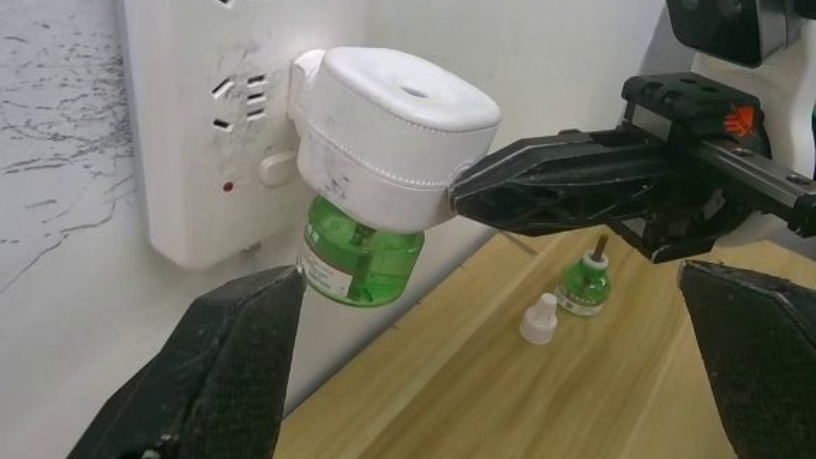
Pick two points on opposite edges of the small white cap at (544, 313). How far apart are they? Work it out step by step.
Physical size: about 4.4 cm
Edges: (530, 342), (553, 295)
Size in the image = sqrt((553 - 530)^2 + (342 - 295)^2) = 52 px
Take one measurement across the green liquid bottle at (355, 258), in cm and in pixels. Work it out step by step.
Physical size: about 3.8 cm
Edges: (305, 241), (409, 278)
Size in the image = sqrt((409 - 305)^2 + (278 - 241)^2) = 110 px
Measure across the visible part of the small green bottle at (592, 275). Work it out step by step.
Physical size: about 3.7 cm
Edges: (571, 265), (610, 285)
Size in the image = sqrt((610 - 571)^2 + (285 - 265)^2) = 44 px
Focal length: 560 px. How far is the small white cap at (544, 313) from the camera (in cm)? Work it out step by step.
Depth = focal length * physical size / size in the image = 560 * 4.4 / 52 = 47.4 cm
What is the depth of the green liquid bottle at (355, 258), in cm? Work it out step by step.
Depth = focal length * physical size / size in the image = 560 * 3.8 / 110 = 19.3 cm
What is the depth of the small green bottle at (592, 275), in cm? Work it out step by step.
Depth = focal length * physical size / size in the image = 560 * 3.7 / 44 = 47.1 cm
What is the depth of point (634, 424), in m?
0.41
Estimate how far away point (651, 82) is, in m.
0.18
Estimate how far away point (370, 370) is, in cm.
41.3
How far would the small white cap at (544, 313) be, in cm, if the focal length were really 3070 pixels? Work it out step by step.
Depth = focal length * physical size / size in the image = 3070 * 4.4 / 52 = 259.8 cm
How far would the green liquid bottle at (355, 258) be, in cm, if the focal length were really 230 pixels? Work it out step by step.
Depth = focal length * physical size / size in the image = 230 * 3.8 / 110 = 7.9 cm
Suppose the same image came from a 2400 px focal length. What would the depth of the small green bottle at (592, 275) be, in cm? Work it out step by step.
Depth = focal length * physical size / size in the image = 2400 * 3.7 / 44 = 201.8 cm
